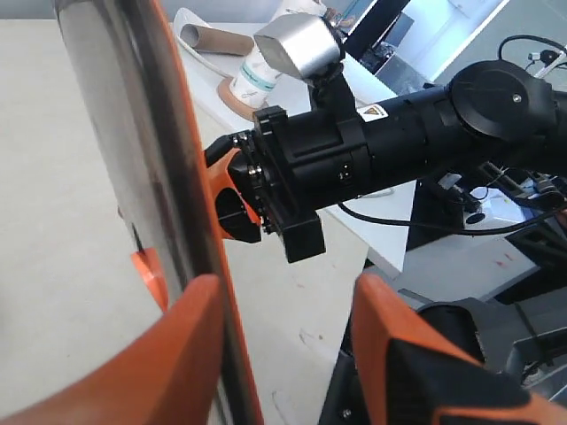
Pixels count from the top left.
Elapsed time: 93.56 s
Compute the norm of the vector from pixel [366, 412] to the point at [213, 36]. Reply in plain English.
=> The distance of pixel [366, 412] from the point at [213, 36] is about 90.2cm.
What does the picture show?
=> A black robot arm with an orange-trimmed gripper reaches over a pale table, with a dark, orange-edged panel in front of it and two blurry orange fingertips at the bottom.
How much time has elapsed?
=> The elapsed time is 93.56 s.
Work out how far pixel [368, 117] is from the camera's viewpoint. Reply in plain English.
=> The z-distance from the camera to pixel [368, 117] is 26.8cm.
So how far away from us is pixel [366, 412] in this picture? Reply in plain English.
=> The camera is separated from pixel [366, 412] by 49.3cm.
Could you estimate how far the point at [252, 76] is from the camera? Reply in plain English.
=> Measured from the camera, the point at [252, 76] is 94.2cm away.
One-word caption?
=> Robotics
